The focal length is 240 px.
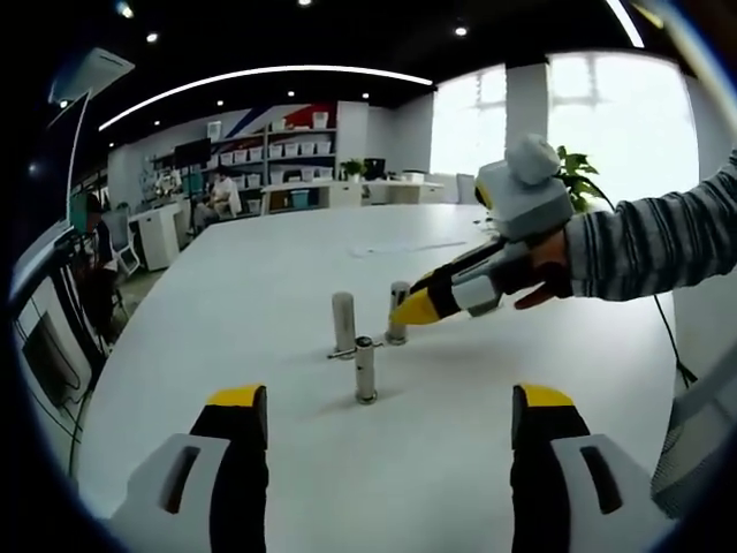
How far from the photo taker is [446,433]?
0.511 ft

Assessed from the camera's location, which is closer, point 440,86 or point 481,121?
point 481,121

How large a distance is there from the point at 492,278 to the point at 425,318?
6.7 centimetres

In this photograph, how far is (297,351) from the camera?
234mm

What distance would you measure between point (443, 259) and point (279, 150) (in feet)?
16.911

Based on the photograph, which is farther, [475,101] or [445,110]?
[445,110]

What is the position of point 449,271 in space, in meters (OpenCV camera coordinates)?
(0.064, -0.011, 0.230)

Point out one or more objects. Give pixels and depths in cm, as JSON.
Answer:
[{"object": "back pin", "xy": [343, 323], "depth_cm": 21.4}]

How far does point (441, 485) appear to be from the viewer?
4.59 inches

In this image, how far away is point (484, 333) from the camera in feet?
0.885

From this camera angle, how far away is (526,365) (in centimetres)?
21.6

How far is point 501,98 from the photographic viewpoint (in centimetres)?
236.7

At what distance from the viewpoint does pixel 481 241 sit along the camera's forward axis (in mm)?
629

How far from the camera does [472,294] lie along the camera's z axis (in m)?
0.181

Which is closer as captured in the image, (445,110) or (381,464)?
(381,464)

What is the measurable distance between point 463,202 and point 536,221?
5.251 feet

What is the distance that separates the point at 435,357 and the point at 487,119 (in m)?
3.776

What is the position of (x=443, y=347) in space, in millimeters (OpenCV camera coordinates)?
(64, 69, 248)
